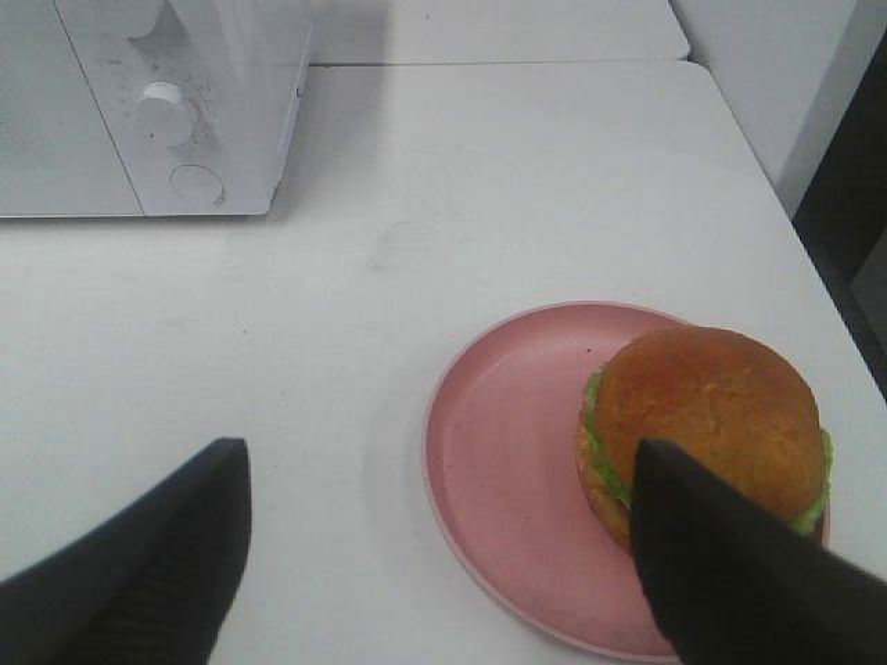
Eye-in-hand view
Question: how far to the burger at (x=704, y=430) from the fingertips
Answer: 20.5 cm

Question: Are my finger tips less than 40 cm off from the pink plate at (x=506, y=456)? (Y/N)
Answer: Y

